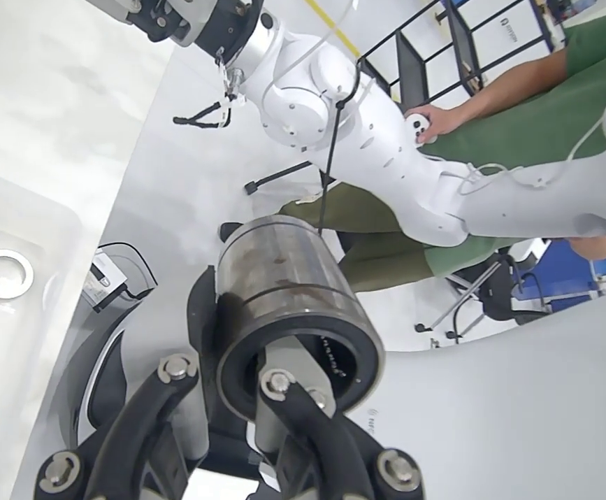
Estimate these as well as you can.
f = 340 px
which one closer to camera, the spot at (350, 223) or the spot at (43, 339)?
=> the spot at (43, 339)
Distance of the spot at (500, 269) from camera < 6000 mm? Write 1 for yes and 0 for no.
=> 1
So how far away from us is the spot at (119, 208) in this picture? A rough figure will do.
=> about 1131 mm
